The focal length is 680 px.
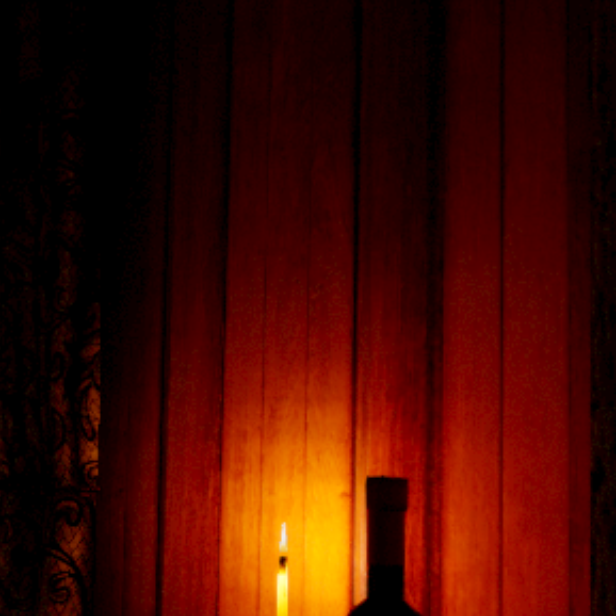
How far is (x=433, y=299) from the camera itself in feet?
4.14

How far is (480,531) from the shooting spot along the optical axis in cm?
114

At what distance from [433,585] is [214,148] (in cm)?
101

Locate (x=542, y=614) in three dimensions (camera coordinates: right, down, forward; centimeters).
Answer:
(37, 49, 107)

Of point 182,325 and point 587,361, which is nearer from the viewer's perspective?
point 587,361

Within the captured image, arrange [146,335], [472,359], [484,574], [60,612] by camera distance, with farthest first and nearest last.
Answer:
[146,335], [60,612], [472,359], [484,574]

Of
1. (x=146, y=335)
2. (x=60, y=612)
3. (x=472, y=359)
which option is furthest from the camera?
(x=146, y=335)

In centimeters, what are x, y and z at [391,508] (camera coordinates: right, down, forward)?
(10, 24, 79)

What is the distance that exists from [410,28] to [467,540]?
0.93 metres

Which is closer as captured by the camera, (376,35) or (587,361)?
(587,361)

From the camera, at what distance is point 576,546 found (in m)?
1.07

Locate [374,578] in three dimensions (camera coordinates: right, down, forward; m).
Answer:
(0.08, 0.32, 0.78)

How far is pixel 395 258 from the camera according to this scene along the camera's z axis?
131cm

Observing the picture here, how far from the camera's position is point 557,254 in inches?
46.7

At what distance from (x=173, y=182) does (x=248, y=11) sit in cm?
38

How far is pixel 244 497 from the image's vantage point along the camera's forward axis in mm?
1348

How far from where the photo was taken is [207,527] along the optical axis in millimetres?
1372

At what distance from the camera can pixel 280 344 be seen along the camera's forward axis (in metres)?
1.38

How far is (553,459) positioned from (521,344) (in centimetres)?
19

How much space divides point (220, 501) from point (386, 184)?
70cm

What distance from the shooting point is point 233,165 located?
1.53 m

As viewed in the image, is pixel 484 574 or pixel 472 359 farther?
pixel 472 359

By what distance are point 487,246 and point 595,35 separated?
0.57 meters
